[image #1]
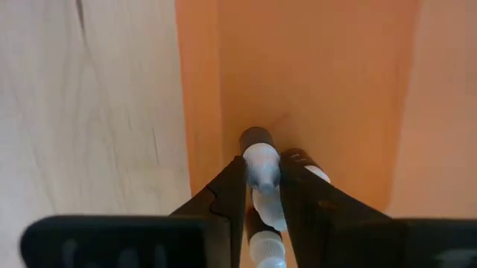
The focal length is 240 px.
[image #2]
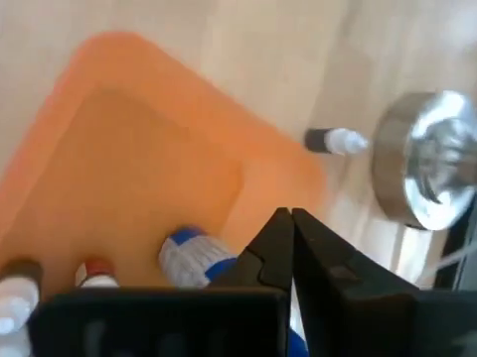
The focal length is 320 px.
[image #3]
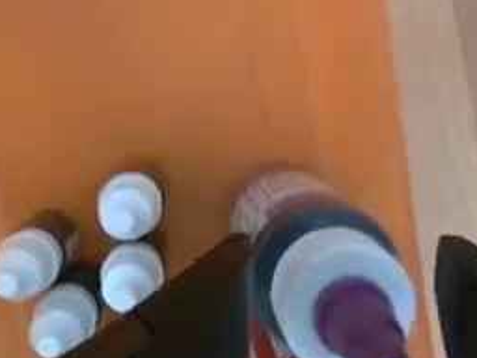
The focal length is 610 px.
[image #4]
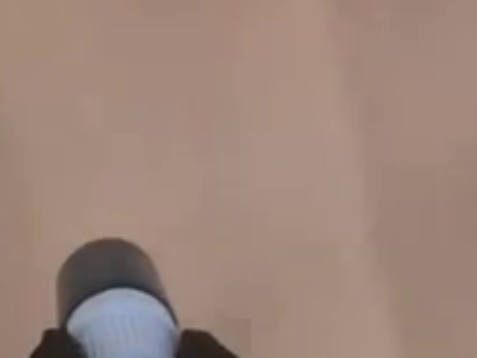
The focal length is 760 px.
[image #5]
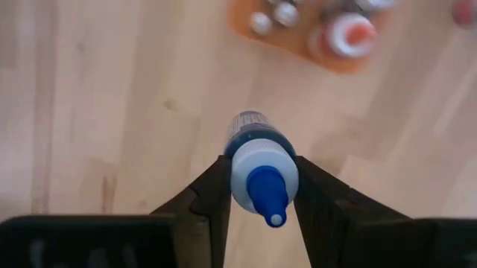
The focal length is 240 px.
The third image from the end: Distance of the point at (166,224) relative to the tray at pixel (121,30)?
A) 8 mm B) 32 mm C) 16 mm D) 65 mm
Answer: D)
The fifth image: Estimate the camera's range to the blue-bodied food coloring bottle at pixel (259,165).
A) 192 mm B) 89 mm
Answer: B)
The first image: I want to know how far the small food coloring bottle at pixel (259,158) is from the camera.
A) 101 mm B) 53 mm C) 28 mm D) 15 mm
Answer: A)
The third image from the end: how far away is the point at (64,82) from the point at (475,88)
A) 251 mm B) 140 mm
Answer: B)
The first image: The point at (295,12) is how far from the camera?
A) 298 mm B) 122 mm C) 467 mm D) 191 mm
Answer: B)
